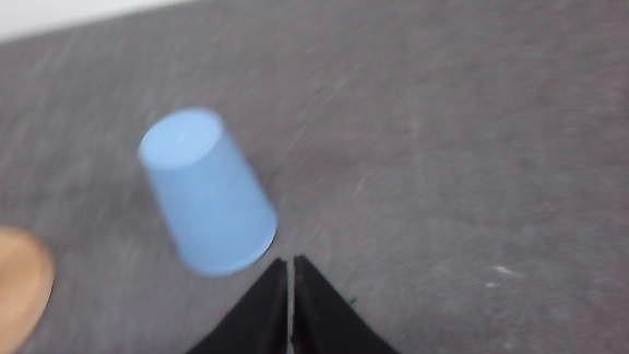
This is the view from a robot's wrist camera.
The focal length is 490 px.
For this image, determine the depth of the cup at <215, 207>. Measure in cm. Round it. 34 centimetres.
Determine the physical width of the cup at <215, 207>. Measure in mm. 71 millimetres.
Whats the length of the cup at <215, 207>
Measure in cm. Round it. 13 centimetres.
